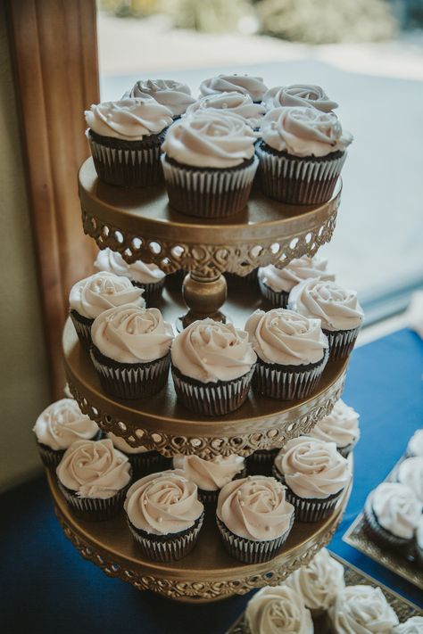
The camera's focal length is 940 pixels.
The depth of the cupcake on middle tier located at (286,353) is 29.8 inches.
For the cupcake on top tier located at (209,164), the width is 2.7 inches.
Between the cupcake on middle tier located at (286,353) and the cupcake on top tier located at (209,164), the distance is 6.8 inches.
